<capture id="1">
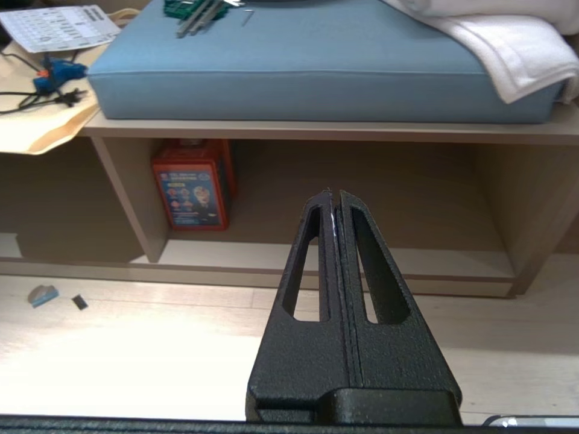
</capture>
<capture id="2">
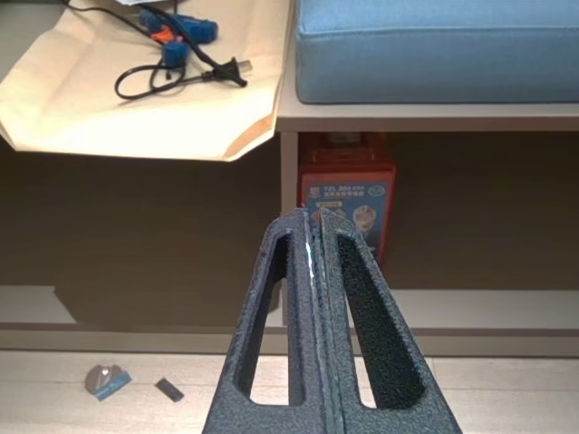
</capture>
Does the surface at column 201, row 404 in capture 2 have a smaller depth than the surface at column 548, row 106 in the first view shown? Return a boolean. False
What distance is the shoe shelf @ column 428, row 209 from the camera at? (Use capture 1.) 95.1 cm.
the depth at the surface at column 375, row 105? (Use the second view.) 63.3 cm.
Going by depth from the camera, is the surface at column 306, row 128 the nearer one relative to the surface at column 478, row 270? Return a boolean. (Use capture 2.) True
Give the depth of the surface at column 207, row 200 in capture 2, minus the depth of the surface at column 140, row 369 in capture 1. 24.7 cm.
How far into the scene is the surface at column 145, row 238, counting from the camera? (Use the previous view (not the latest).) 82.9 cm.
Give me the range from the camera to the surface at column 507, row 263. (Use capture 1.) 83.0 cm.
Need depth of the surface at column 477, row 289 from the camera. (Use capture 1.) 83.8 cm.
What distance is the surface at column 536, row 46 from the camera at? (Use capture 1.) 54.3 cm.
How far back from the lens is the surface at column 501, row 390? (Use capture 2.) 85.8 cm.
